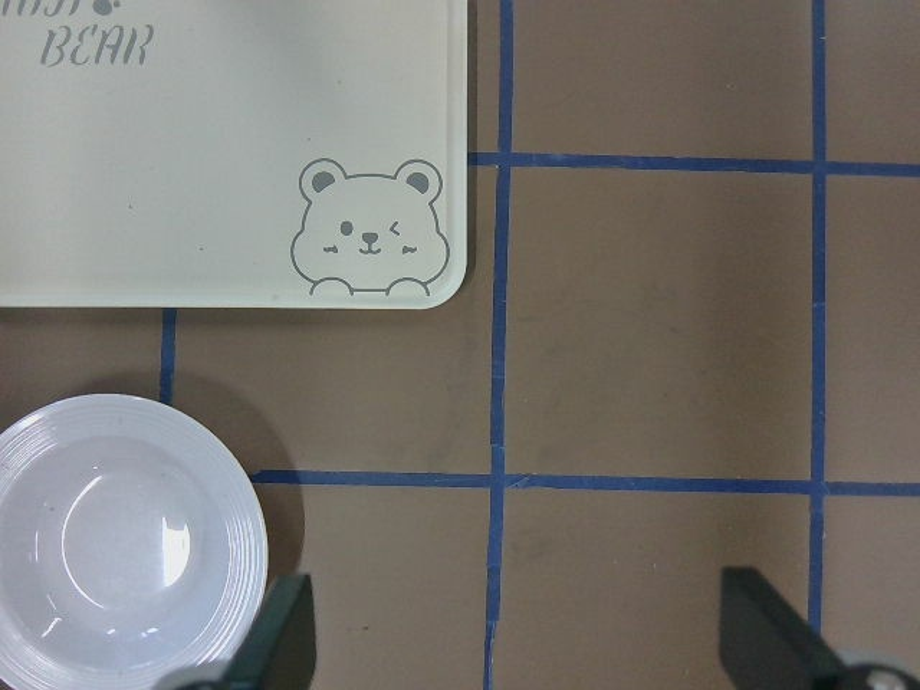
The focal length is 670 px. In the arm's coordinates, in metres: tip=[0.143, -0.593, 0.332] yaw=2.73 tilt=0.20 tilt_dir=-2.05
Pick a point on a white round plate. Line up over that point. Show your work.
White round plate: at (135, 546)
Going straight down, the gripper lands at: (476, 462)
Gap right in the image ≈ -0.250 m
Gap up in the image ≈ -0.054 m
Image right, in the arm's axes = (cos(yaw), sin(yaw)) = (cos(2.73), sin(2.73)) = (-0.916, 0.400)
Image up, in the arm's axes = (-sin(yaw), cos(yaw)) = (-0.400, -0.916)
Move = gap right × image right + gap up × image up = -0.250 × (-0.916, 0.400) + (-0.054) × (-0.400, -0.916) = (0.251, -0.051) m
Target = tip + move = (0.143, -0.593) + (0.251, -0.051) = (0.394, -0.644) m
Length of the move = √(0.251² + (-0.051)²) = 0.256 m
Lined up before the move (within 0.02 m)? 0.256 ≥ 0.02, so no
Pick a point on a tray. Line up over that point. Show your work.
Tray: at (206, 151)
Going straight down, the gripper lands at: (476, 462)
Gap right in the image ≈ -0.196 m
Gap up in the image ≈ 0.236 m
Image right, in the arm's axes = (cos(yaw), sin(yaw)) = (cos(2.73), sin(2.73)) = (-0.916, 0.400)
Image up, in the arm's axes = (-sin(yaw), cos(yaw)) = (-0.400, -0.916)
Move = gap right × image right + gap up × image up = -0.196 × (-0.916, 0.400) + 0.236 × (-0.400, -0.916) = (0.085, -0.295) m
Target = tip + move = (0.143, -0.593) + (0.085, -0.295) = (0.228, -0.888) m
Length of the move = √(0.085² + (-0.295)²) = 0.307 m
Lined up before the move (within 0.02 m)? 0.307 ≥ 0.02, so no
